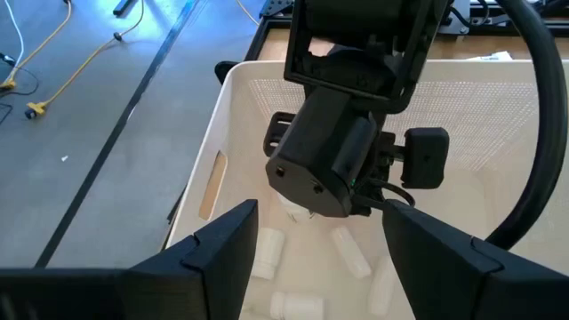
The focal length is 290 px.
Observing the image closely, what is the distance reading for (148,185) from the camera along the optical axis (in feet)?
4.960

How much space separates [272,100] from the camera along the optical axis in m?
0.404

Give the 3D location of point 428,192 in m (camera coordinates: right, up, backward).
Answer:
(0.220, -0.047, -0.447)

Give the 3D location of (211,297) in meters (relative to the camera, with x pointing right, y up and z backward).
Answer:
(-0.017, -0.030, -0.063)

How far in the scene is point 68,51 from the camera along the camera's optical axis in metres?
2.189

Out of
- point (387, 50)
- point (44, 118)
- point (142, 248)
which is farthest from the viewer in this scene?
point (44, 118)

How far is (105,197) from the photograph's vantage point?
4.989 feet

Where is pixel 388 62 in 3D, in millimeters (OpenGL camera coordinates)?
(66, 65, -188)

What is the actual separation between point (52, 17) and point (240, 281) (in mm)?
3347

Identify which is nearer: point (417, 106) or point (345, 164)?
point (345, 164)

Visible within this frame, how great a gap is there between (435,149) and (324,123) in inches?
5.51

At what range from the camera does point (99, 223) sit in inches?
57.26

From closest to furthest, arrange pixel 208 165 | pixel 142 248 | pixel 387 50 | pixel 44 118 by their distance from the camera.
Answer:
pixel 387 50 → pixel 208 165 → pixel 142 248 → pixel 44 118

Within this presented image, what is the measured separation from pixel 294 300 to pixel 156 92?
1.778 metres

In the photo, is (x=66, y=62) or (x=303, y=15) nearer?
(x=303, y=15)

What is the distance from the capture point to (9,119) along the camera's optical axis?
1932mm

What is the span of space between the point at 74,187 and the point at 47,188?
0.564 feet

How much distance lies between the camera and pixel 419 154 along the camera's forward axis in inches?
10.78

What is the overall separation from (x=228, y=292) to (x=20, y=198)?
7.039 feet

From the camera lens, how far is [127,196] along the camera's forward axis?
59.07 inches

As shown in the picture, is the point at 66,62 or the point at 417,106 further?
the point at 66,62

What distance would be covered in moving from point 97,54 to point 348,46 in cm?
250.6

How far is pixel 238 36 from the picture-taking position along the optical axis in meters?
1.963
